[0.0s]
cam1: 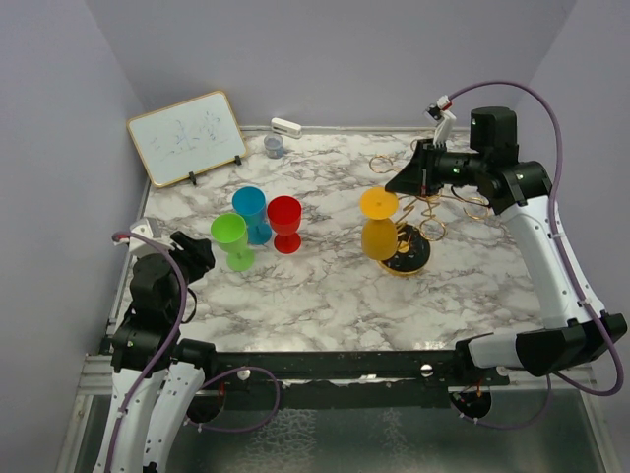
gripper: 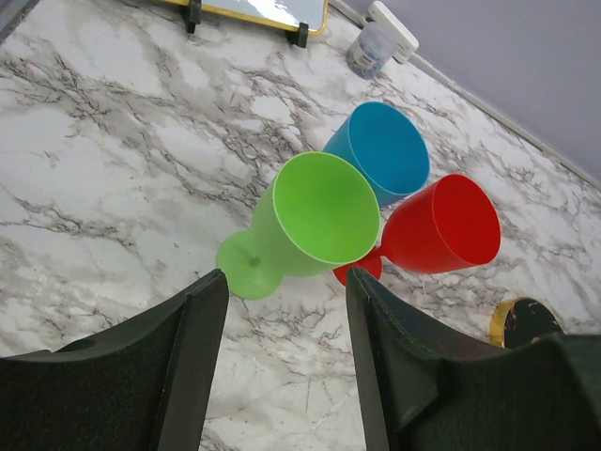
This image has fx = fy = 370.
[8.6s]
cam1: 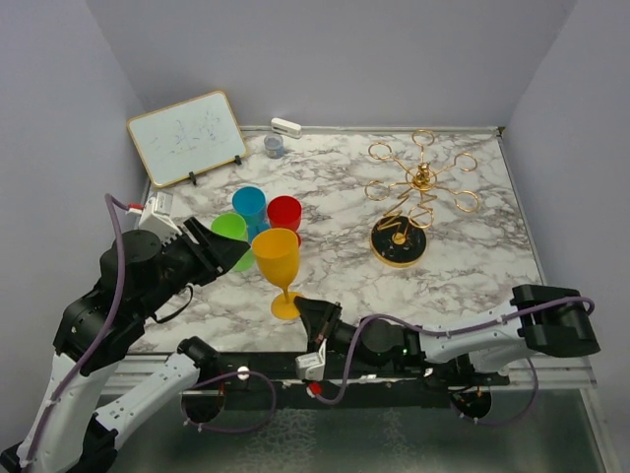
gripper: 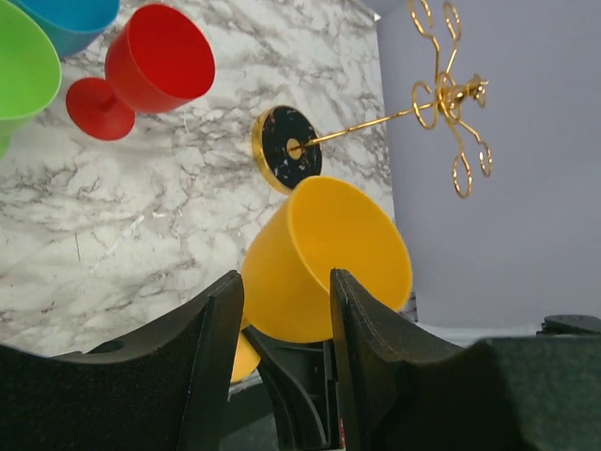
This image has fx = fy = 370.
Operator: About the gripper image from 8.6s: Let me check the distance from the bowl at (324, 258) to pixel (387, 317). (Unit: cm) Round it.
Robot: 15 cm
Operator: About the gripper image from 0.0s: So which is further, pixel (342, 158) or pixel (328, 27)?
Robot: Pixel (328, 27)
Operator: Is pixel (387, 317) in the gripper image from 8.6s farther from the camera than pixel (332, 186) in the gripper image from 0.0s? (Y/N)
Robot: N
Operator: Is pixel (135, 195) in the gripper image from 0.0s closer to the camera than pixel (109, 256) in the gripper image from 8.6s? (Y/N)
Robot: Y
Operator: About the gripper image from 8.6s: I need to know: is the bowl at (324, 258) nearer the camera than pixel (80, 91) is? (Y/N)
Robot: Y
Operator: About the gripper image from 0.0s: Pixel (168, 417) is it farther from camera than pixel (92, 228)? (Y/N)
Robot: N
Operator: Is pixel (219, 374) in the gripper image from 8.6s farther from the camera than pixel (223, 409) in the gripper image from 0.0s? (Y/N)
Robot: N
